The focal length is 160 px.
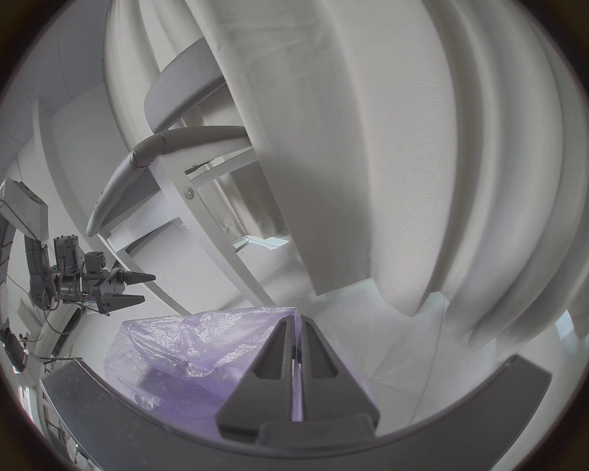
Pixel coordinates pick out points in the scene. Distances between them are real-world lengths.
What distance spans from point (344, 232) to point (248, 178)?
39.4 cm

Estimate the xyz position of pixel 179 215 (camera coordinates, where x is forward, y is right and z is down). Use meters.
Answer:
(0.161, -0.134, -0.024)

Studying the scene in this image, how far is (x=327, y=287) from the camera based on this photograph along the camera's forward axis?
1.254 ft

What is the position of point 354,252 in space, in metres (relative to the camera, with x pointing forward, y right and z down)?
(0.319, 0.126, 0.036)

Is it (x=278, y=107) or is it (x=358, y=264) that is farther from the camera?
(x=358, y=264)

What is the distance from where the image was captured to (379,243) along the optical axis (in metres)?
0.27

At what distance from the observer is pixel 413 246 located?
7.35 inches

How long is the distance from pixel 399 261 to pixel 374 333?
0.18 metres

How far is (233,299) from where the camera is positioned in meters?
0.50

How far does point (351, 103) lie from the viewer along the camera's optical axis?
16.5 cm

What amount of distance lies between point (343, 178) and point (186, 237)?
4.557 feet

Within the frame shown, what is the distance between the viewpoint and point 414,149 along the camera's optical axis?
12.3 centimetres

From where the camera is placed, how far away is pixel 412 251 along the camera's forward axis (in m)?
0.19

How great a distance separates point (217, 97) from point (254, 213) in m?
0.43

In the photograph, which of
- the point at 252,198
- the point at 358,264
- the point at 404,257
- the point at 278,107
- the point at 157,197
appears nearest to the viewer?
the point at 157,197

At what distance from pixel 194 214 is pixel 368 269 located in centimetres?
36.7

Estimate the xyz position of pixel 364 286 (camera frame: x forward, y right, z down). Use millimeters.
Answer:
(389, 187, 134)

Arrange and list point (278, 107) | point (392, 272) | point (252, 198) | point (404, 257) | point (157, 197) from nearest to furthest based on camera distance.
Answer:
1. point (157, 197)
2. point (278, 107)
3. point (404, 257)
4. point (392, 272)
5. point (252, 198)

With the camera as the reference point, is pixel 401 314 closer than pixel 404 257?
No

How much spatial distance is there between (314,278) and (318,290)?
0.05m

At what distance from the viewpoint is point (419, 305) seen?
23.0 centimetres

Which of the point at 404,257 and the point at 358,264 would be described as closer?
the point at 404,257

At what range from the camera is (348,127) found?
18.5 cm
